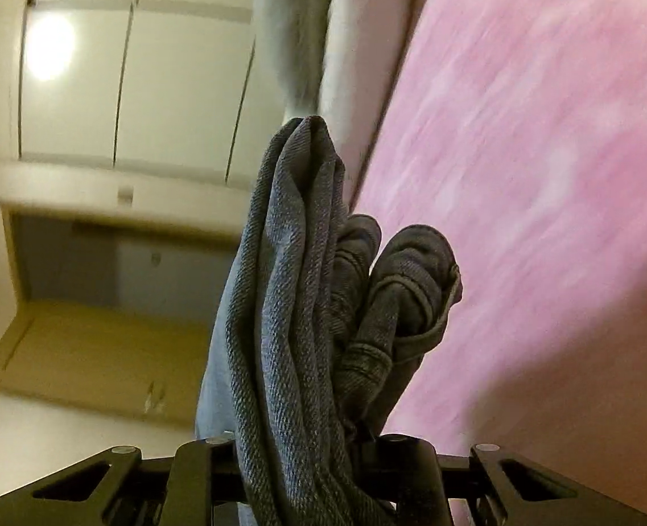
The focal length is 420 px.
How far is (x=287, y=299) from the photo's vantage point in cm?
8.4

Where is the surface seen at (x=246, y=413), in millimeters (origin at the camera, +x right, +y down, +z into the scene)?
(-15, 30, 81)

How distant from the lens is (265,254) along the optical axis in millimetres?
91

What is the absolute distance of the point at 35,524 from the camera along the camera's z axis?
4.5cm

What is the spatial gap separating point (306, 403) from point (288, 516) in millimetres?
23

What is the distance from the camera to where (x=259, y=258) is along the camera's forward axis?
0.300 ft

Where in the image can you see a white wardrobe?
(105, 54)

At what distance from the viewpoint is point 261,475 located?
0.077 metres

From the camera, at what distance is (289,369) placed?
8.1 centimetres

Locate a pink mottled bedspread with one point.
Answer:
(589, 152)

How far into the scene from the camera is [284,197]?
9.1 centimetres

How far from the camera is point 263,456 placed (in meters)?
0.078

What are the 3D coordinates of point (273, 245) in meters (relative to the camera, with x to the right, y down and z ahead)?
(-0.011, -0.004, 0.090)

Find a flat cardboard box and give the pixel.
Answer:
(94, 345)

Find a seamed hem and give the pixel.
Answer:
(414, 278)

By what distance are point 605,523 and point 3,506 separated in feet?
0.334
